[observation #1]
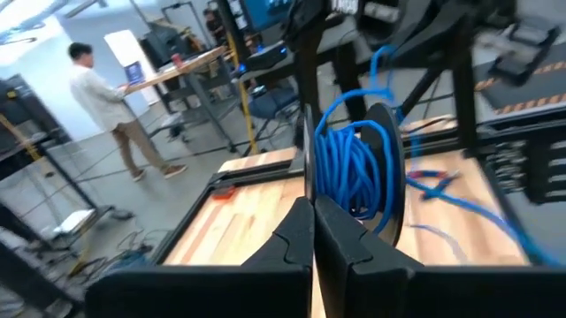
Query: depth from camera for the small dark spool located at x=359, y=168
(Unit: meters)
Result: Around 0.121 m.
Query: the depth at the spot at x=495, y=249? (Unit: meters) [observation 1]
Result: Around 0.440 m.
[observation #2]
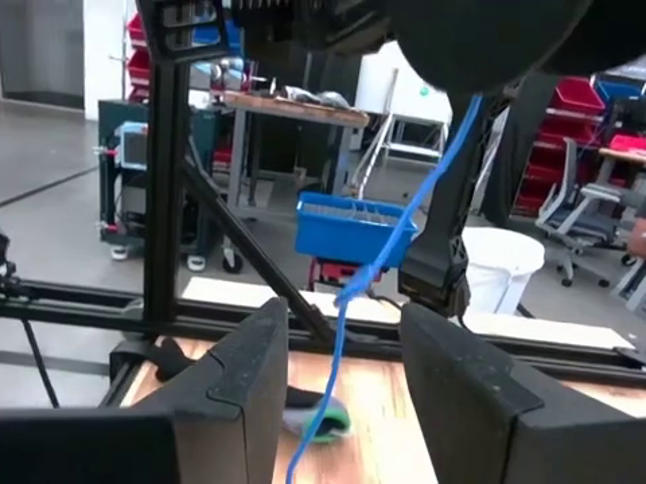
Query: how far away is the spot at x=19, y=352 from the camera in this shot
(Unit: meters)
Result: Around 1.569 m.
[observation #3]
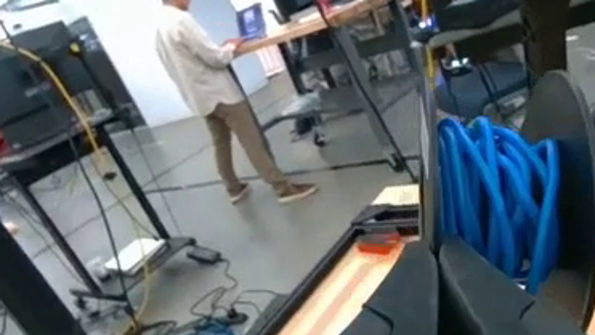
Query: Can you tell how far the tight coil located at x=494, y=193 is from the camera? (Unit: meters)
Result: Around 0.115 m.
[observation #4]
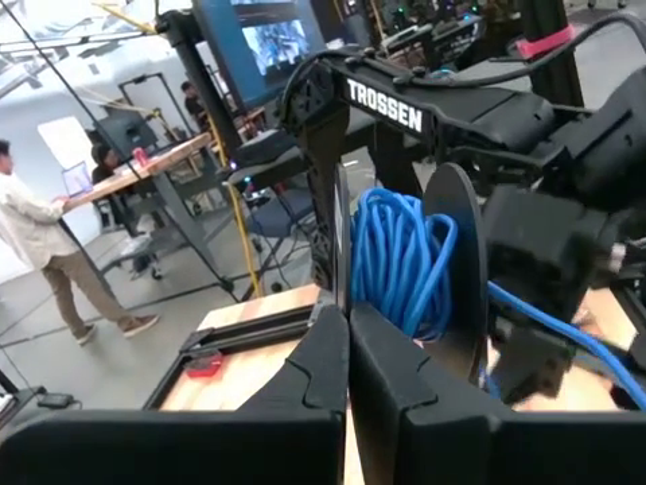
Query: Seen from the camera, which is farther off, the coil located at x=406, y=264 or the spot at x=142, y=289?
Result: The spot at x=142, y=289.
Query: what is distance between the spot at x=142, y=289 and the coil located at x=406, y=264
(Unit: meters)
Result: Around 3.977 m.
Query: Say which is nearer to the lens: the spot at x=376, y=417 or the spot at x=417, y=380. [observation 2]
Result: The spot at x=417, y=380.
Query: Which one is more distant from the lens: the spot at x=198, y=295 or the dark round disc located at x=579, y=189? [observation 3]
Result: The spot at x=198, y=295.
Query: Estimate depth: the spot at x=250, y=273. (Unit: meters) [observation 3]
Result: Around 2.767 m.
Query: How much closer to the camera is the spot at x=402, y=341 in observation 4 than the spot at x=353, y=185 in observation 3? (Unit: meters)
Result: 3.180 m.
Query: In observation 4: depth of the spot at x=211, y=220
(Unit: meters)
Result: Around 3.526 m.
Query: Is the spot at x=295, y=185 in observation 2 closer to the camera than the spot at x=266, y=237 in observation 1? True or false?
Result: False.
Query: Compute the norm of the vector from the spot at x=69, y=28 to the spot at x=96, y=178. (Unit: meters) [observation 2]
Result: Around 2.418 m.
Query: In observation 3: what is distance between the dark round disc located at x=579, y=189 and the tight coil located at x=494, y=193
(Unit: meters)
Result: Around 0.020 m.
